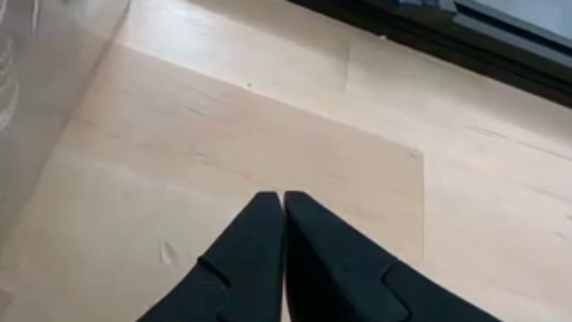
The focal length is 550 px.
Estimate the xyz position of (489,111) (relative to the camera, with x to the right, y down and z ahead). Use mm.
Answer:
(81, -20, 228)

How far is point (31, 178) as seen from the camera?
0.141m

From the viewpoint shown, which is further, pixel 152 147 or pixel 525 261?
pixel 525 261

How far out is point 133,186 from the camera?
0.157 m

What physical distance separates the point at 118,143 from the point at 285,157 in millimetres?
53

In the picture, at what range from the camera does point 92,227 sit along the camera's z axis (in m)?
0.147

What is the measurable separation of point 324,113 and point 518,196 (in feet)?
0.255

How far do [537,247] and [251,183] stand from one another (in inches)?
4.06

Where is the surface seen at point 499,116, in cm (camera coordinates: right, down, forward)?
(8.5, -1.8, 22.8)

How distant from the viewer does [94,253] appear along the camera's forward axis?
14.4cm

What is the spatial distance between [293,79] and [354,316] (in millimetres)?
141

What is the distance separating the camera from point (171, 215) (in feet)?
0.514

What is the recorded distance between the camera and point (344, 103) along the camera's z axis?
203 millimetres

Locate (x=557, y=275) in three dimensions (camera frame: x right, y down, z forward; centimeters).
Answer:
(9.1, 3.8, 19.6)

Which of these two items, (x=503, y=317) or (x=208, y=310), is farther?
(x=503, y=317)

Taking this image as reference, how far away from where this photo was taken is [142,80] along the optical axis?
0.581 ft

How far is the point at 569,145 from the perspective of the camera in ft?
0.769

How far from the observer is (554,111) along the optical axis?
0.243 m

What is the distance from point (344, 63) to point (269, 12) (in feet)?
0.116

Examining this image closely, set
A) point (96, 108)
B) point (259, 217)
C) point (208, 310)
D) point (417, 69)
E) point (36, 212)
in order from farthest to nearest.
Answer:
1. point (417, 69)
2. point (96, 108)
3. point (36, 212)
4. point (259, 217)
5. point (208, 310)

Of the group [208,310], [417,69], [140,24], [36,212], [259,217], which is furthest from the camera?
[417,69]

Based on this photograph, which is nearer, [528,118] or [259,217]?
[259,217]

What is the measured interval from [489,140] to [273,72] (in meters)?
0.088
